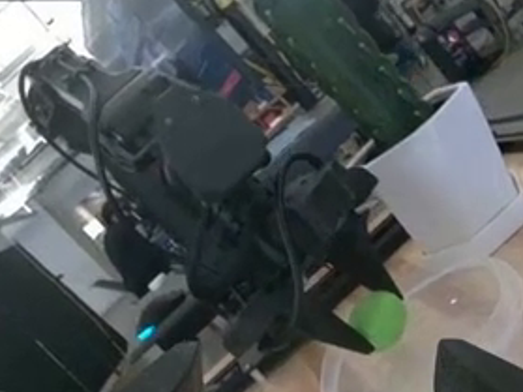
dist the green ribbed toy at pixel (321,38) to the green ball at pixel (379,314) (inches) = 10
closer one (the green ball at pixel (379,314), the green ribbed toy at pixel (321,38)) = green ball
